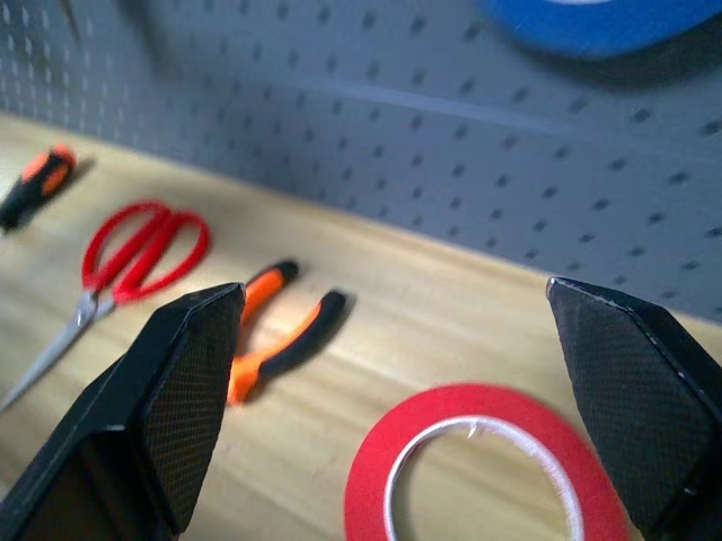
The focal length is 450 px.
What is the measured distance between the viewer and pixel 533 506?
0.638ft

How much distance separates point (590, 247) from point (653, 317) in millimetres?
193

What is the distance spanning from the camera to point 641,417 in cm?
7.1

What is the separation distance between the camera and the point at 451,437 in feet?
0.711

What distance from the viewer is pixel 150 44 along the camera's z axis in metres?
0.291

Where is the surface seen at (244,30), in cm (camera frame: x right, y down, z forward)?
(-6.1, -13.4, 24.7)

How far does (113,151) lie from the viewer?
41.3 centimetres

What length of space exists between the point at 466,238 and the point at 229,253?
0.162 metres

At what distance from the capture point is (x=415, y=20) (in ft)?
0.652

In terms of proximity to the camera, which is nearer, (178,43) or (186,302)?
(186,302)

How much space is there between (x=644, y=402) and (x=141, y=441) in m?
0.075

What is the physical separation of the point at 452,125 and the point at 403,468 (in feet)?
0.568

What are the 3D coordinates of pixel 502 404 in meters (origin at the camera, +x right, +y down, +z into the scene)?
(0.073, 0.066, 0.219)

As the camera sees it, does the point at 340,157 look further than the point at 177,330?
Yes

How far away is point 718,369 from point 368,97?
0.214 metres

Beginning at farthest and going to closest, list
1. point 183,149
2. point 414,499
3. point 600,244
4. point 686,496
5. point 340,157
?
point 183,149
point 340,157
point 600,244
point 414,499
point 686,496

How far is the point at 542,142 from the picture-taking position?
215 millimetres

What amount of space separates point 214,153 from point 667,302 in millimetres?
322

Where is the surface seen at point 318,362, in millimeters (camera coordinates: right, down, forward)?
(-20, 51, 251)

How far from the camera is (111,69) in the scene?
33.1 centimetres

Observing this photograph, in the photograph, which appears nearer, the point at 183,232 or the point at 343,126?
the point at 343,126

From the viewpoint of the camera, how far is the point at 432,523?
19.6cm

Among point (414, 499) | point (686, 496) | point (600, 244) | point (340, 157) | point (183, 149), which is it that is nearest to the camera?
point (686, 496)
